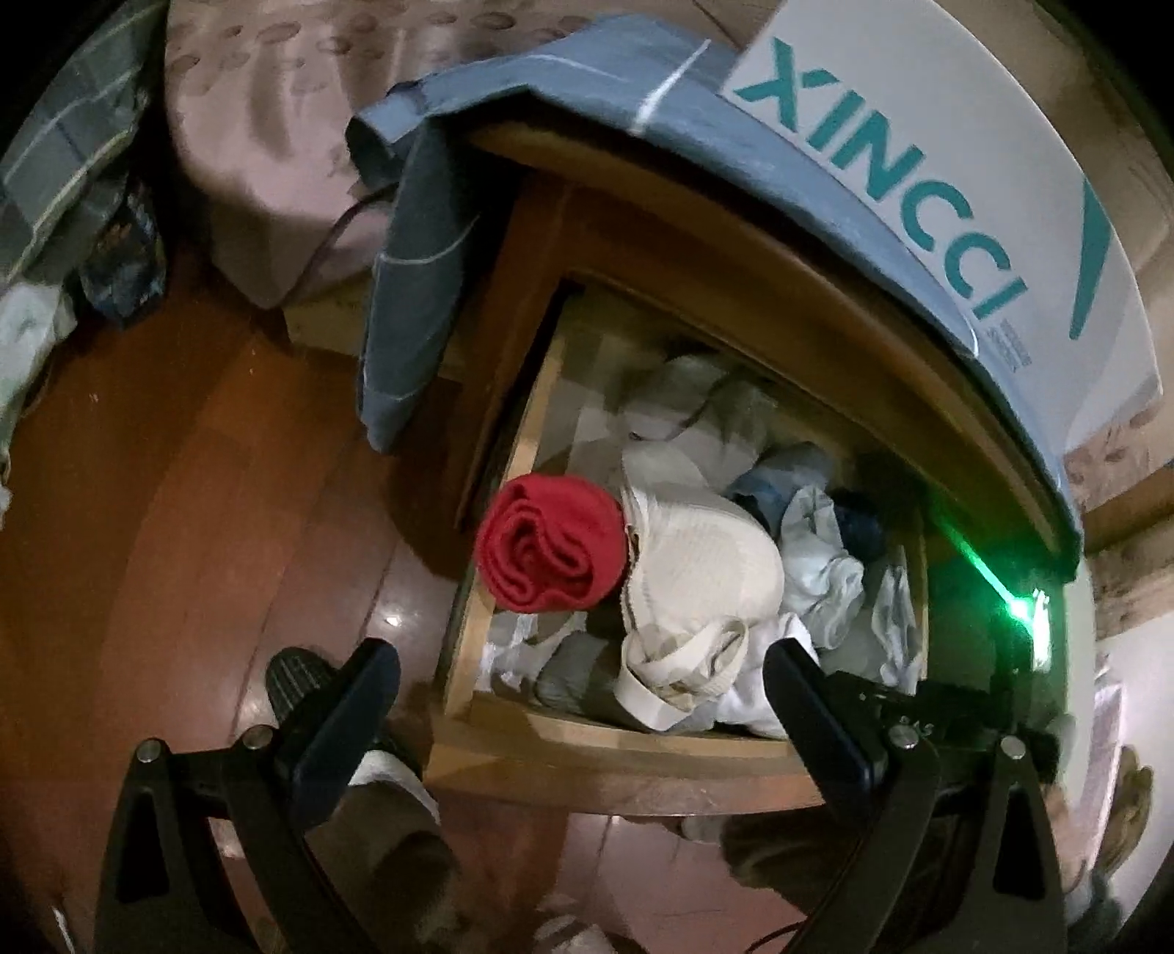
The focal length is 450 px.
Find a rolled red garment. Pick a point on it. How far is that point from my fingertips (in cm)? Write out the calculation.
Where the fingertips would meet: pixel (578, 623), depth ≈ 13.1 cm
Rolled red garment: pixel (551, 544), depth ≈ 16.1 cm
Ahead = object depth - fingertip depth = 16.1 - 13.1 = 3.0 cm
Right of the fingertips ≈ -1.0 cm
Down from the fingertips ≈ -2.1 cm
Distance = sqrt(ahead^2 + right^2 + down^2) = sqrt(3.0^2 + (-1.0)^2 + (-2.1)^2) = 3.8 cm
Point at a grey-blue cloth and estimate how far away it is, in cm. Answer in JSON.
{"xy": [412, 294], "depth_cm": 16.6}
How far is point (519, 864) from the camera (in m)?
0.412
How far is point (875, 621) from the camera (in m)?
0.244
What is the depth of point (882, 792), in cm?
5.3
